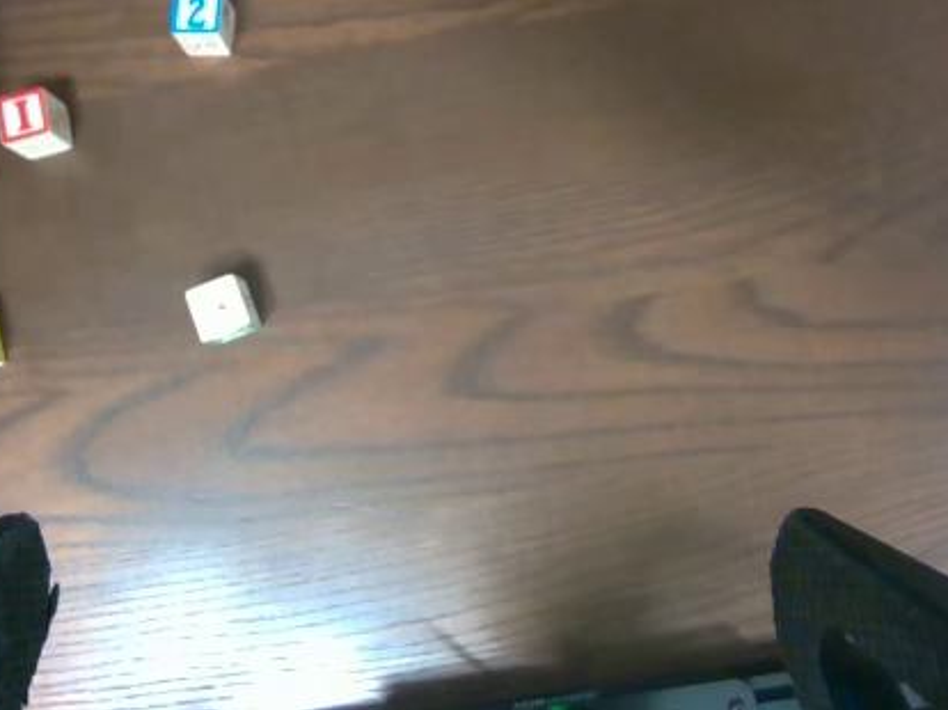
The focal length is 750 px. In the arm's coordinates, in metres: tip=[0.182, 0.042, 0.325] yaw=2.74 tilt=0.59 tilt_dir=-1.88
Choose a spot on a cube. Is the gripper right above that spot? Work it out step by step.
Cube: at (204, 17)
Spot straight below the gripper: (436, 450)
Gap right in the image ~ -0.136 m
Gap up in the image ~ 0.251 m
Image right, in the arm's axes = (cos(yaw), sin(yaw)) = (cos(2.74), sin(2.74)) = (-0.920, 0.391)
Image up, in the arm's axes = (-sin(yaw), cos(yaw)) = (-0.391, -0.920)
Move = gap right * image right + gap up * image up = -0.136 * (-0.920, 0.391) + 0.251 * (-0.391, -0.920) = (0.027, -0.284) m
Target = tip + move = (0.182, 0.042) + (0.027, -0.284) = (0.209, -0.242) m
Distance to move = sqrt(0.027**2 + (-0.284)**2) = 0.285 m
Lined up (within 0.02 m)? 0.285 >= 0.02, so no
